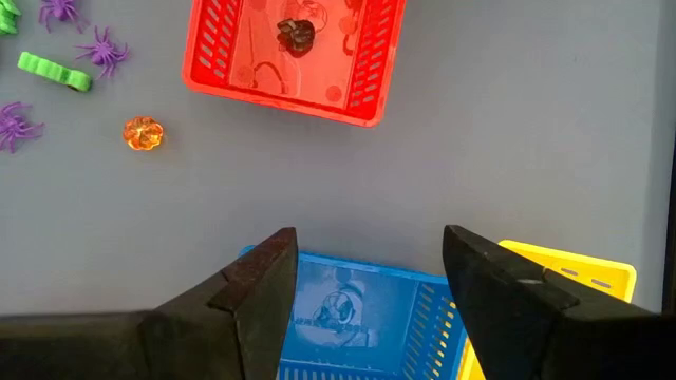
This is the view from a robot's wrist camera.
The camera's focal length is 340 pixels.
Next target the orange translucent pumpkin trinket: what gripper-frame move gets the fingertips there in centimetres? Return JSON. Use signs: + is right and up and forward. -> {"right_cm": -14, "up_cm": 1, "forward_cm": 12}
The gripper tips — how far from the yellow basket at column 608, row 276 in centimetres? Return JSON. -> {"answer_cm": 24}
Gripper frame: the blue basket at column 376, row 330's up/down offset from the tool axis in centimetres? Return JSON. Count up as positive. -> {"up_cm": -15}
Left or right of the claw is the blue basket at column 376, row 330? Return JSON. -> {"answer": "right"}
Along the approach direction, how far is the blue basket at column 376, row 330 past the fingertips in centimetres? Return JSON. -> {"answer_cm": 12}
